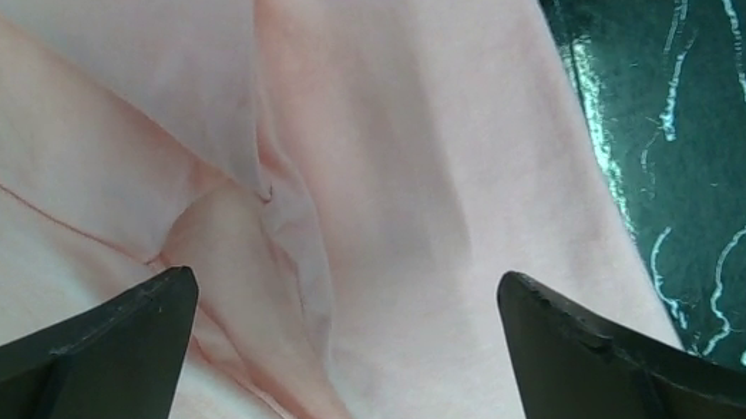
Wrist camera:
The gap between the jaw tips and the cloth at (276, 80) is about 60 millimetres.
